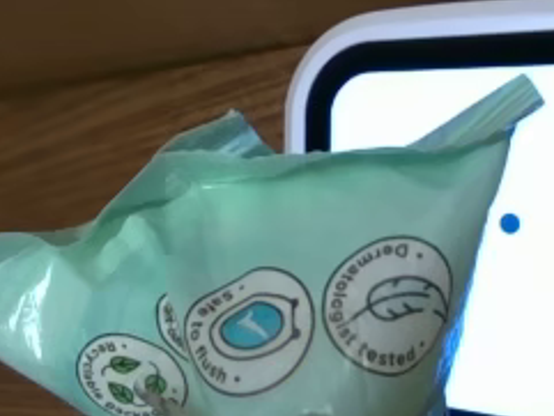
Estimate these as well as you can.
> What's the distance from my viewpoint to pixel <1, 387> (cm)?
31.6 centimetres
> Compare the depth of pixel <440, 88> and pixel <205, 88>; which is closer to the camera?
pixel <440, 88>
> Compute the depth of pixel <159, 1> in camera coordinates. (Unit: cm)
28.0 centimetres
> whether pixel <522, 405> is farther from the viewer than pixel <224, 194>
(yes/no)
yes
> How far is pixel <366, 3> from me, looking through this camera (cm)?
26.3 centimetres
